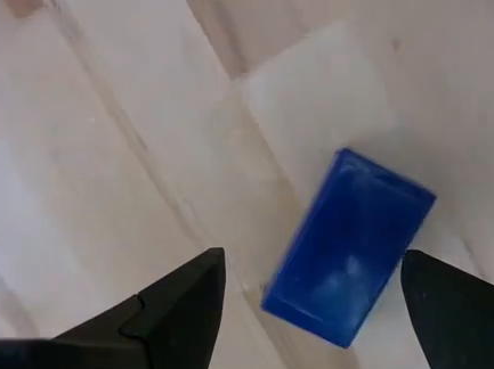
**Question:** is the blue rectangular block located at (347, 246) over 60 millimeters wide
**Answer:** nope

**Question:** Longest side of the blue rectangular block located at (347, 246) — how long? [millimetres]
**Answer:** 62

**Question:** Compute the depth of the blue rectangular block located at (347, 246) in camera coordinates. [millimetres]
**Answer:** 125

